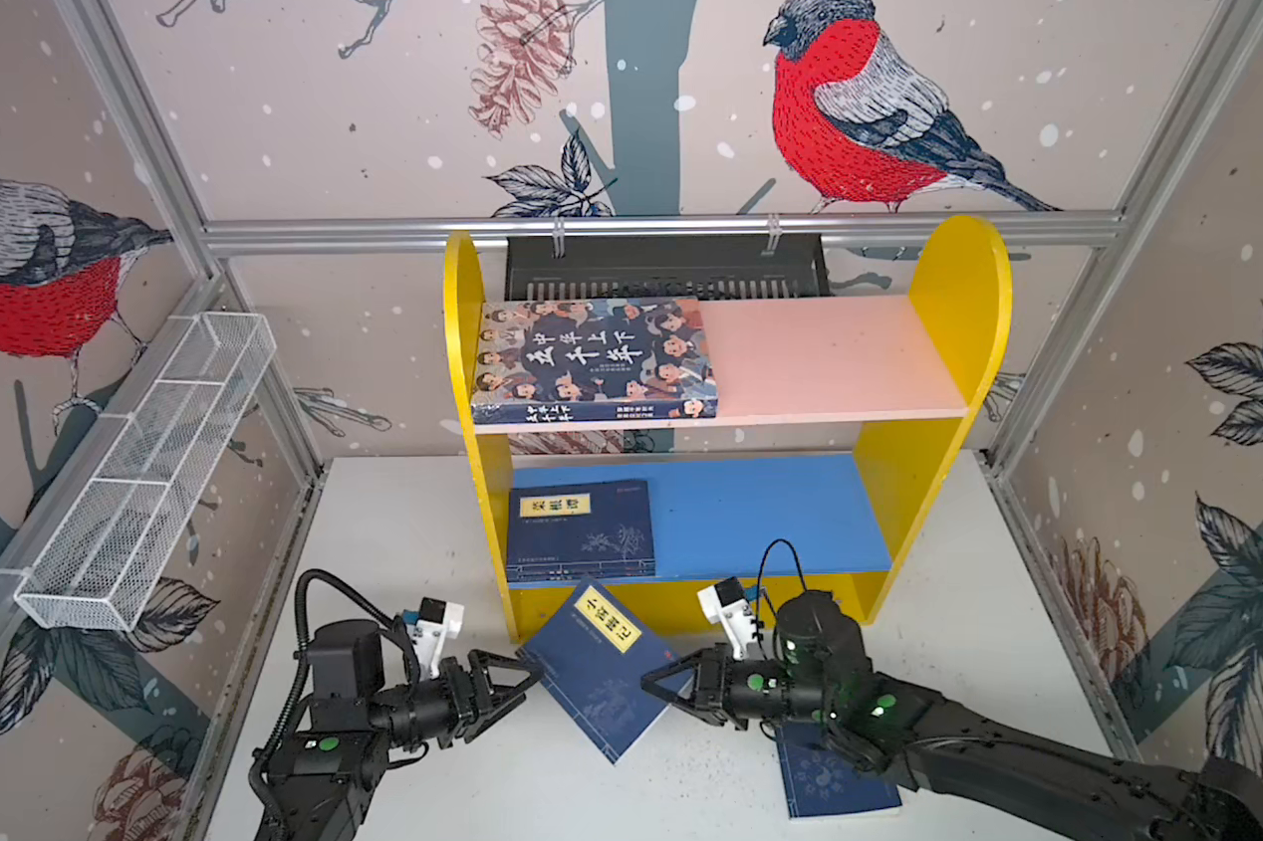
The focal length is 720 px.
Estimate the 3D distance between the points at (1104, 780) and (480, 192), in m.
0.891
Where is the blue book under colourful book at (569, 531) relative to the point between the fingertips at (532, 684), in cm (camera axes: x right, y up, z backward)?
2.9, 16.1, -15.6
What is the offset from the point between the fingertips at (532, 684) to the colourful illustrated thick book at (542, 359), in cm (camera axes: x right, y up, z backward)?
1.6, 33.5, 5.0
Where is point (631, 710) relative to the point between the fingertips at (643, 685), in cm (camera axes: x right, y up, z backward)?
-1.4, -2.4, 0.8
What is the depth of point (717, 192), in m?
0.940
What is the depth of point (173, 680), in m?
0.912
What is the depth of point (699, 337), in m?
0.754
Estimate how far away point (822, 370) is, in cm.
75.7
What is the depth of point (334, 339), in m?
1.082
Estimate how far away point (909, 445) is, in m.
0.769
